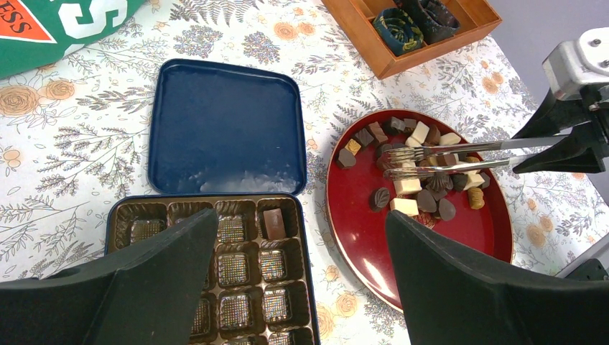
Prompt: What is the distance between the camera and point x=23, y=67? A rough figure will do.
Response: 33 cm

Prompt: What is the distance between the camera and point x=543, y=295? A rough figure will do.
Response: 5 cm

Prompt: What is the distance between the camera and point x=169, y=278? A rough figure will do.
Response: 10 cm

